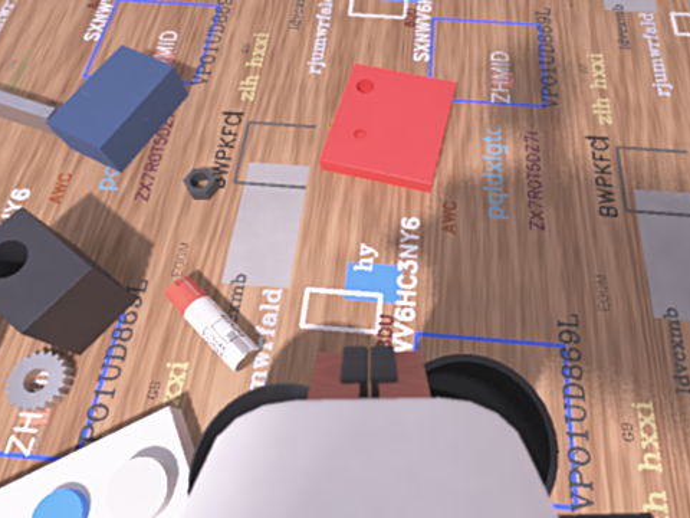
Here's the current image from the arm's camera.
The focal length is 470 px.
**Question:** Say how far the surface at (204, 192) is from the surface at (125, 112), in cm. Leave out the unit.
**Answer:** 7.7

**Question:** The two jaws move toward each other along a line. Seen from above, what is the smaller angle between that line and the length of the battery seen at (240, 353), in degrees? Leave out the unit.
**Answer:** 45

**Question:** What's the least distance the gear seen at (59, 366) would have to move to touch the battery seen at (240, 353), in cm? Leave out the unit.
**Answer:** 6.5

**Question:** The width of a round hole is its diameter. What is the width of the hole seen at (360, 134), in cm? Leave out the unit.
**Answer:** 0.9

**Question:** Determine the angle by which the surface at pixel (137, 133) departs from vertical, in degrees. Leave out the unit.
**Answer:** 0

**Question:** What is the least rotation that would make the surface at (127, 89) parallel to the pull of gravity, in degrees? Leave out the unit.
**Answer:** 90

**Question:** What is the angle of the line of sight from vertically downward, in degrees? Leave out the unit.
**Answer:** 24

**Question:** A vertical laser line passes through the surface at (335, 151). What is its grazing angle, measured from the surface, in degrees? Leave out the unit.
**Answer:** 90

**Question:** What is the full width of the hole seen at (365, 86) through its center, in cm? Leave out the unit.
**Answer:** 1.4

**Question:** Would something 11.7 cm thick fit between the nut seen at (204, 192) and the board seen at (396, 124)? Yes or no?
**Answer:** No

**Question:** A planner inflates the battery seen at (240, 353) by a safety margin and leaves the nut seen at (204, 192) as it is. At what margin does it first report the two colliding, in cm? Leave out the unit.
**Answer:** 6.1

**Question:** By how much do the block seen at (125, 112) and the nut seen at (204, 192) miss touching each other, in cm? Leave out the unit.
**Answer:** 5.0

